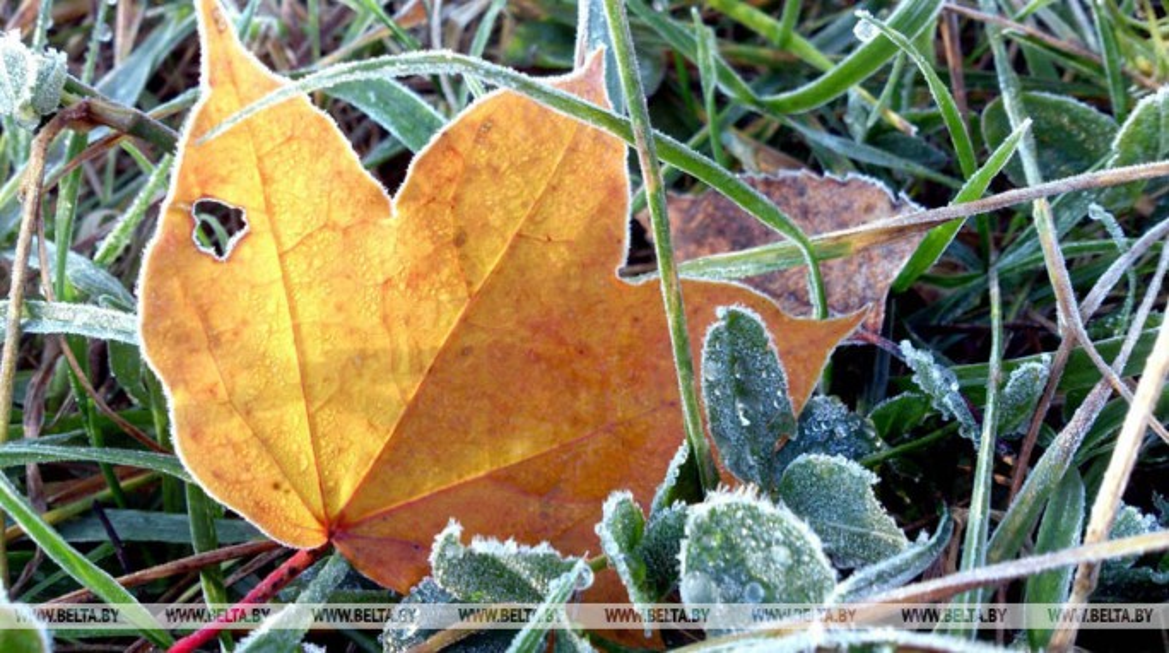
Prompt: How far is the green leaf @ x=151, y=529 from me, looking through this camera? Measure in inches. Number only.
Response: 8

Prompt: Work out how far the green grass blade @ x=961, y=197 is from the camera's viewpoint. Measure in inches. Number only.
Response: 8

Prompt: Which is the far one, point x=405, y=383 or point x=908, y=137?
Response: point x=908, y=137

